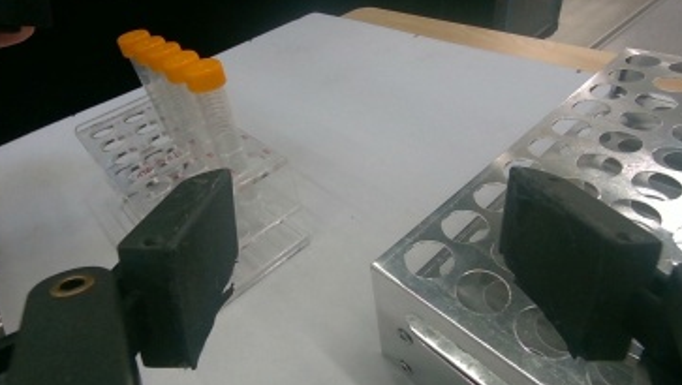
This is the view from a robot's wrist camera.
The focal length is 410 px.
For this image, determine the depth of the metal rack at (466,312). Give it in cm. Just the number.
14.1
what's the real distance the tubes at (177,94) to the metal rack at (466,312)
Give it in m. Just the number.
0.199
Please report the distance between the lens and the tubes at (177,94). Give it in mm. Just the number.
241
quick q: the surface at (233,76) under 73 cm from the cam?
yes
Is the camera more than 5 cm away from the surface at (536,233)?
yes
